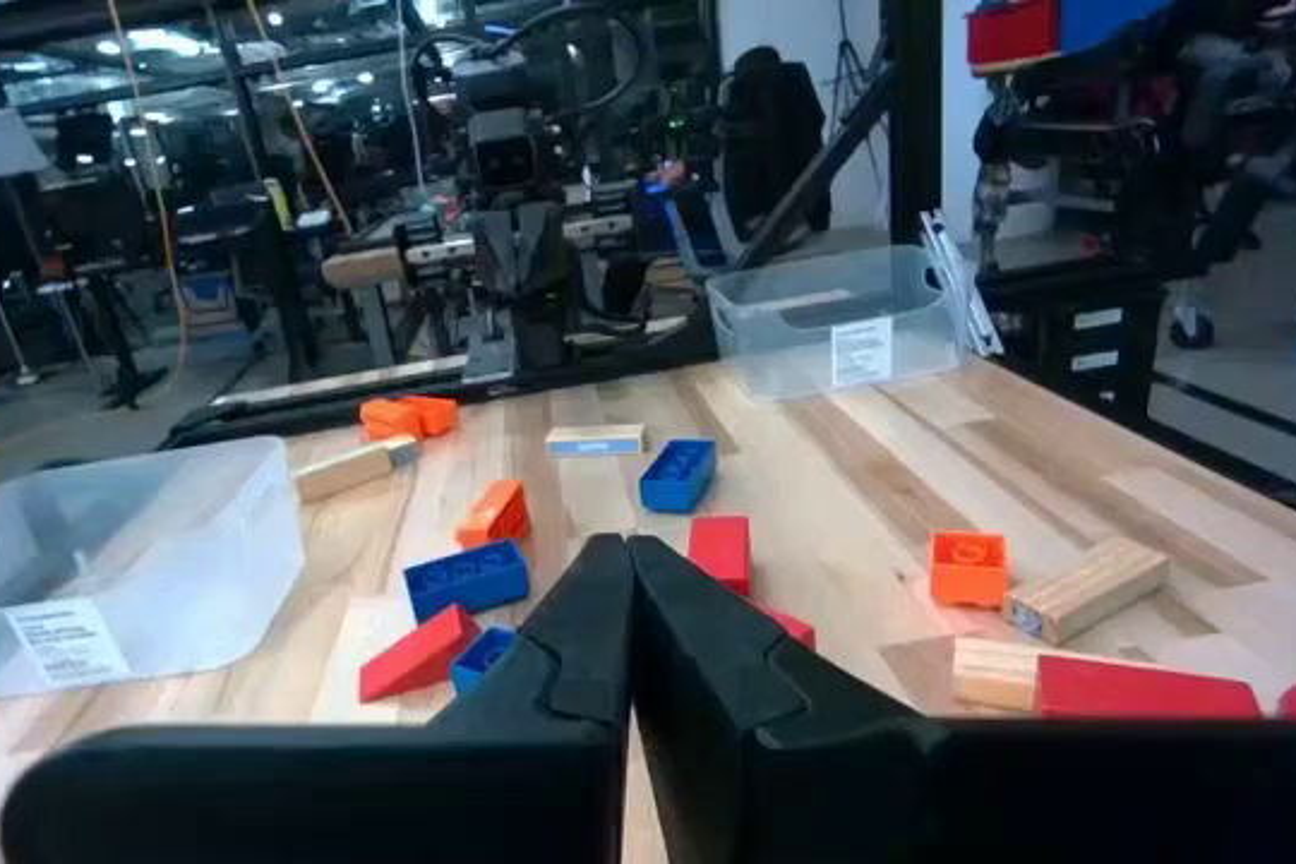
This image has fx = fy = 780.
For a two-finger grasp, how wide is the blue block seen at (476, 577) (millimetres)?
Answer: roughly 30mm
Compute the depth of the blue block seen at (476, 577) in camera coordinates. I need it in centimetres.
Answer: Estimated at 36.7cm.
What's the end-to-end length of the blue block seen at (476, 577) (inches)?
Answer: Roughly 2.2in at its longest.
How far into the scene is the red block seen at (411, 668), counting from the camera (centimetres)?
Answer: 33.2cm from the camera.
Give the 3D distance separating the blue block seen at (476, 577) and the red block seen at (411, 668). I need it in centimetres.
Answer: I get 5.4cm.
